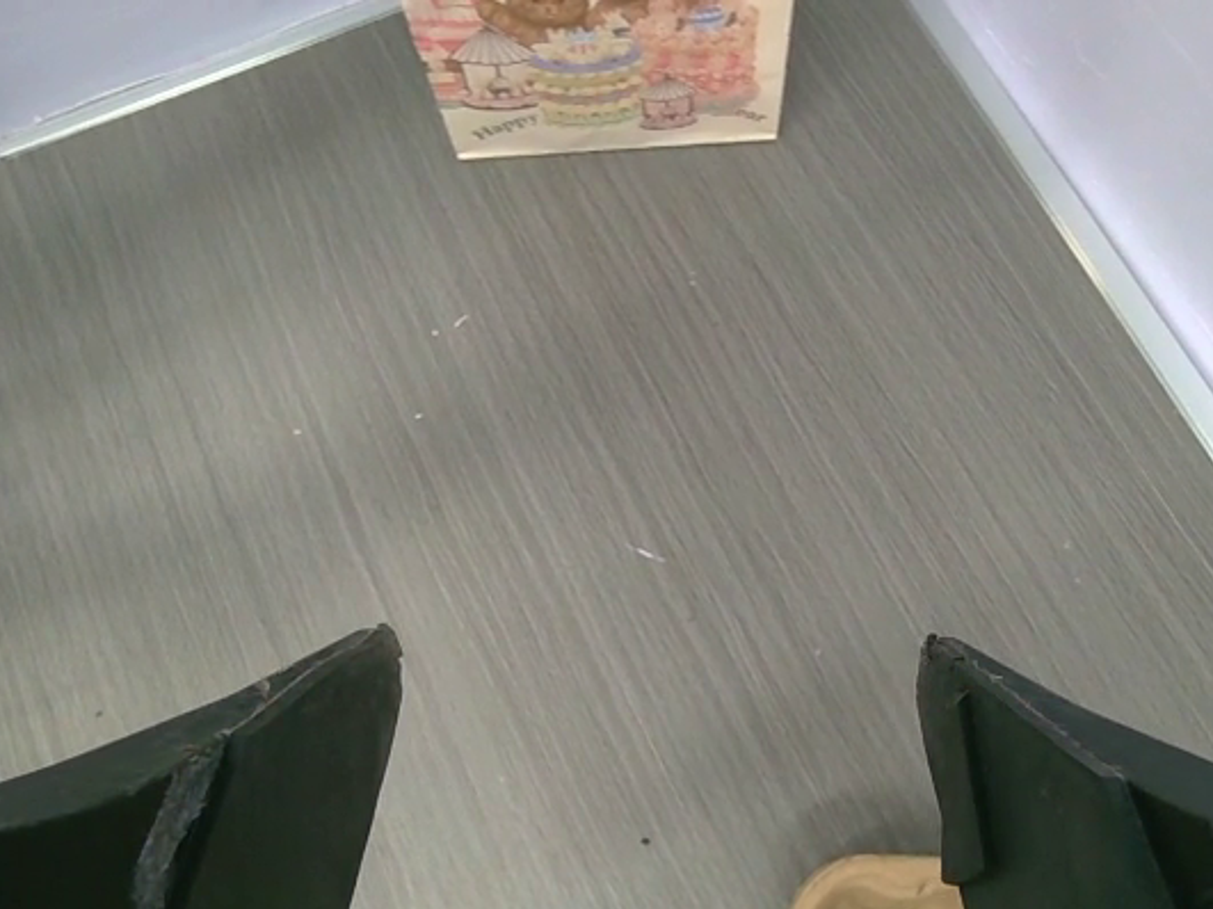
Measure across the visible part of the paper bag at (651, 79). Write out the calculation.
True span ≈ 20.9 cm
Opposite edges: (430, 79), (782, 79)
Apparent span = 782 - 430 = 352 px
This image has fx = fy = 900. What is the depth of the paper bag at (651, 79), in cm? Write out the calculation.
Depth = focal length * true span / apparent span = 900 * 20.9 / 352 = 53.4 cm
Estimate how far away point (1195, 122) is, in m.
0.485
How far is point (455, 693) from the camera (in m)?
0.493
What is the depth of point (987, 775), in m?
0.115
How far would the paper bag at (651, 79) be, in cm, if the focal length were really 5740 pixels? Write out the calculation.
Depth = focal length * true span / apparent span = 5740 * 20.9 / 352 = 340.8 cm
